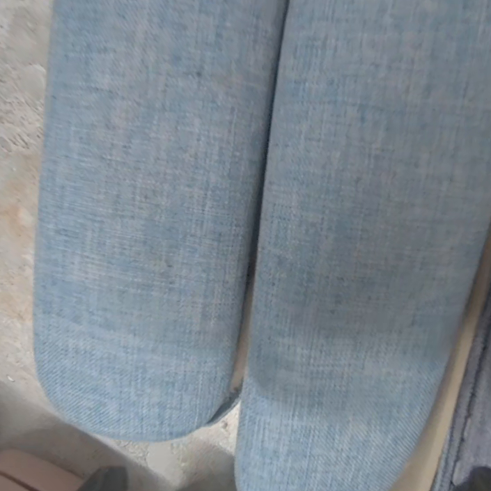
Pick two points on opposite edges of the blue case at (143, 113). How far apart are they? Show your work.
True size ≈ 5.9 cm
Opposite edges: (46, 99), (268, 131)
Size in pixels = √((268 − 46)² + (131 − 99)²) = 224 px
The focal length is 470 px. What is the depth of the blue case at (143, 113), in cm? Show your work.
Depth = focal length × true size ÷ size in pixels = 470 × 5.9 ÷ 224 = 12.4 cm
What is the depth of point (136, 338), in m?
0.127
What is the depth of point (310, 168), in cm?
11.3
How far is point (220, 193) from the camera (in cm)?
12.1
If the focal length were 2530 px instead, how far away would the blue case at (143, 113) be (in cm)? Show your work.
Depth = focal length × true size ÷ size in pixels = 2530 × 5.9 ÷ 224 = 66.6 cm
